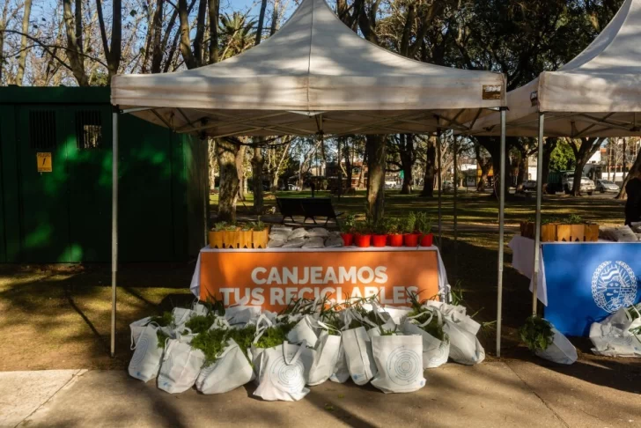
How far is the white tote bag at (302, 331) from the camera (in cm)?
494.9
